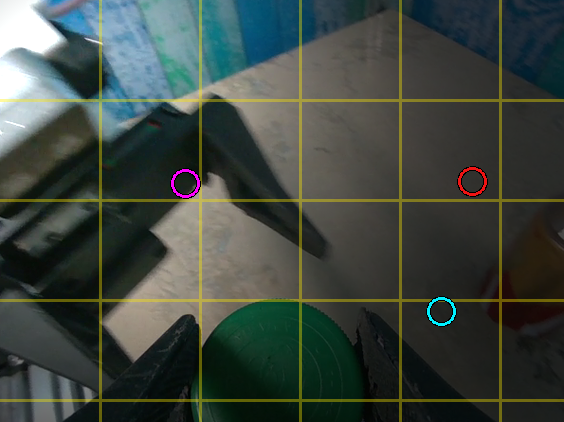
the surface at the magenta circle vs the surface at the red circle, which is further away The surface at the red circle lies farther out.
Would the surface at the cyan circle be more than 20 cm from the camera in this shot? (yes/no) yes
